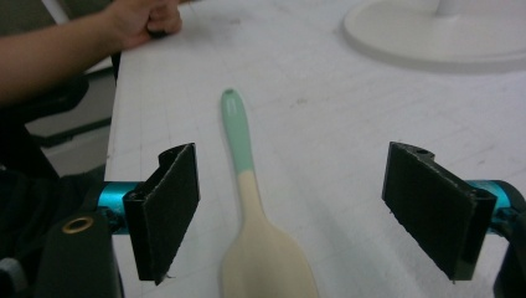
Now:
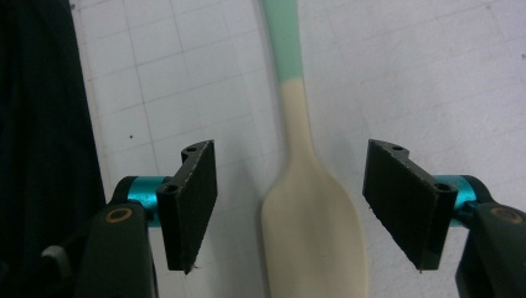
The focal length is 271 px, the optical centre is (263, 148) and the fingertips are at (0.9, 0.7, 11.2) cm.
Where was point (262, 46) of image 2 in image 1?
[226, 159]
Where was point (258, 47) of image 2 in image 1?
[224, 160]
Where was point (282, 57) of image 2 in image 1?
[239, 161]
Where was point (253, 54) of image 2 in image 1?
[221, 163]
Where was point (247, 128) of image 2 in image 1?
[215, 209]
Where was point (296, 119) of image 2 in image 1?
[249, 194]
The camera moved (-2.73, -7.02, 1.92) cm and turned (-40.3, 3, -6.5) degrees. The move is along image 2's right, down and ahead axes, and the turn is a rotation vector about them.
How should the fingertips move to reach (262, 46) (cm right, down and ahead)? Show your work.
Same point in image 1: (226, 159)
Lens distortion: small
Corrected for the turn = (226, 159) rotated by (40.3, -3, 6.5) degrees = (211, -72)
Shift in y = -72 - 46 = -118 px
Pixels from centre = -72 - 148 = -220 px
Depth = (focal length * move down - pixels from centre * move ahead) / shift = (271 * (-7.02) - (-220) * 1.92) / (-118) = (-1902.42 - (-422.4)) / (-118) = -1480.02 / (-118) = 12.5 cm
Right of the camera = (x - centre x) * depth / focal length = (262 - 263) * 12.5 / 271 = 0.0 cm
Down from the camera = (y - centre y) * depth / focal length = (46 - 148) * 12.5 / 271 = -4.7 cm
Offset = (right, down, depth) - fingertips = (0.0, -4.7, 12.5) - (0.9, 0.7, 11.2) = (-0.9, -5.4, 1.3) cm
If I closed now, would that point be between the fingertips? no
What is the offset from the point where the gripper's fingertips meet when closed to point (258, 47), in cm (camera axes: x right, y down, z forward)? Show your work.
Same point in image 1: (224, 160)
Lens distortion: small
Corrected for the turn = (224, 160) rotated by (40.3, -3, 6.5) degrees = (208, -70)
Shift in y = -70 - 47 = -117 px
Pixels from centre = -70 - 148 = -218 px
Depth = (focal length * move down - pixels from centre * move ahead) / shift = (271 * (-7.02) - (-218) * 1.92) / (-117) = (-1902.42 - (-418.56)) / (-117) = -1483.86 / (-117) = 12.7 cm
Right of the camera = (x - centre x) * depth / focal length = (258 - 263) * 12.7 / 271 = -0.2 cm
Down from the camera = (y - centre y) * depth / focal length = (47 - 148) * 12.7 / 271 = -4.7 cm
Offset = (right, down, depth) - fingertips = (-0.2, -4.7, 12.7) - (0.9, 0.7, 11.2) = (-1.1, -5.4, 1.5) cm
If I closed now, would that point be between the fingertips? no
